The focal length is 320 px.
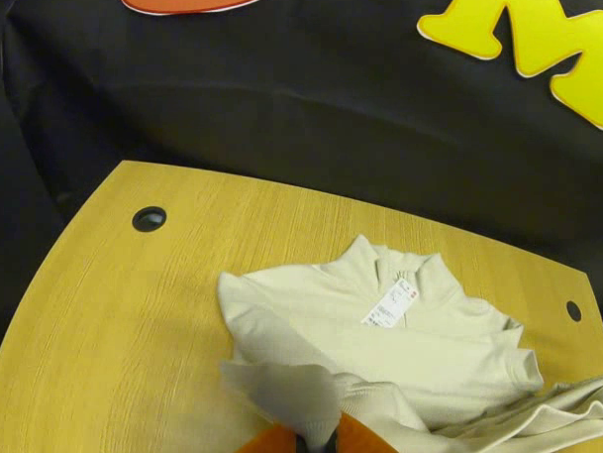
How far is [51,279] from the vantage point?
350mm

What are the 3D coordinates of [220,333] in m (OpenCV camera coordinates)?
(-0.097, 0.137, 0.340)

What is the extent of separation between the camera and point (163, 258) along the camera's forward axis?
0.412 metres

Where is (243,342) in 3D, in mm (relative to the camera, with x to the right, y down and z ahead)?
(-65, 140, 318)

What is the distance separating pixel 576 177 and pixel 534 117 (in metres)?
0.156

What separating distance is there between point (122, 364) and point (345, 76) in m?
0.479

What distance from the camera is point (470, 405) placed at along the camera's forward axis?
289 millimetres

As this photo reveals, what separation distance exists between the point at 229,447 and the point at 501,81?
58.5cm

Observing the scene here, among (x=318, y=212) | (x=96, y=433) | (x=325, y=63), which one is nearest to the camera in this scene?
(x=96, y=433)

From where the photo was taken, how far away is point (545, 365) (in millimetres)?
361

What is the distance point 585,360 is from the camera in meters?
0.377

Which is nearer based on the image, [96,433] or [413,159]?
[96,433]

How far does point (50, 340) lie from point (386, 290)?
46.7 cm

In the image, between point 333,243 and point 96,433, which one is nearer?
point 96,433

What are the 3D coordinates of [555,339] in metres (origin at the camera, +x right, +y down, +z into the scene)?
(0.466, 0.205, 0.404)

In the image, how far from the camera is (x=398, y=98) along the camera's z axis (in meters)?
0.379

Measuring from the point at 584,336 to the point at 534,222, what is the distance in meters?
0.300

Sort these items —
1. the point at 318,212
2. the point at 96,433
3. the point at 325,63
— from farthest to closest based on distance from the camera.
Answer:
the point at 318,212 > the point at 325,63 > the point at 96,433

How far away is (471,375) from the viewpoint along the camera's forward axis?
0.324 meters

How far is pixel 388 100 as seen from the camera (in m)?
0.384

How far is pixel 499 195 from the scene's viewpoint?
1.499ft

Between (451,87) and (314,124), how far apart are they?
19.7cm

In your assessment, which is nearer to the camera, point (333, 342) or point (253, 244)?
point (333, 342)
